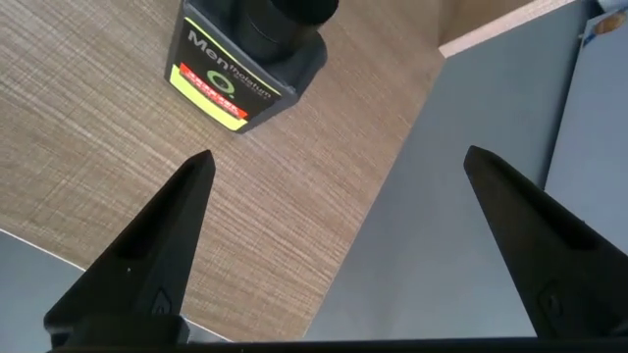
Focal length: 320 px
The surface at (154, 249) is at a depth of 8 cm.
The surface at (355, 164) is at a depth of 26 cm.
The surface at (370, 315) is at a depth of 118 cm.
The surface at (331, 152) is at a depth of 25 cm.
